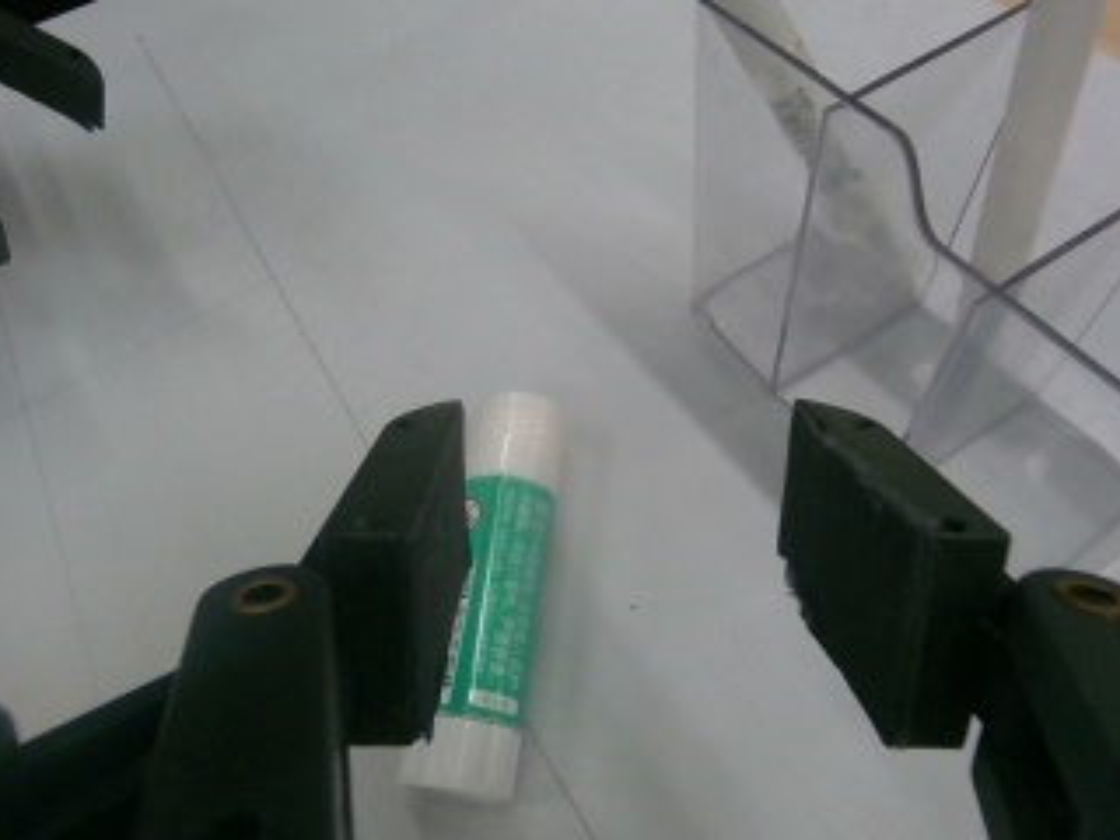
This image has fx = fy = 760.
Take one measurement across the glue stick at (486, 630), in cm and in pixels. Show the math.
True span ≈ 9.4 cm
Endpoints: (455, 791), (532, 396)
Apparent span = √((532 - 455)² + (791 - 396)²) = 402 px
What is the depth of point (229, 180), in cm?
30.0
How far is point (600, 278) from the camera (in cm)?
25.0
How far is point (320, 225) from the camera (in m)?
0.280
